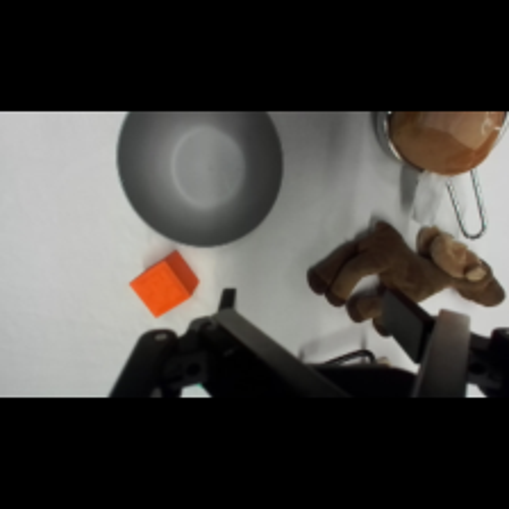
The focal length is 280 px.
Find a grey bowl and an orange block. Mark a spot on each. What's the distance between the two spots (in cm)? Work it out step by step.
Grey bowl: at (203, 178), depth: about 34.5 cm
Orange block: at (169, 282), depth: about 33.1 cm
Gap across the image: about 13.6 cm
Depth gap = 34.5 - 33.1 = 1.4 cm
Total distance = sqrt(gap across the image^2 + depth gap^2) = sqrt(13.6^2 + 1.4^2) = 13.7 cm
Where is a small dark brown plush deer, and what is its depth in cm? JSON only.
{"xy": [385, 253], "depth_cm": 32.8}
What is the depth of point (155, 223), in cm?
31.3
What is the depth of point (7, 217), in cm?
36.2
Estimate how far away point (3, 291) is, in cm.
39.0
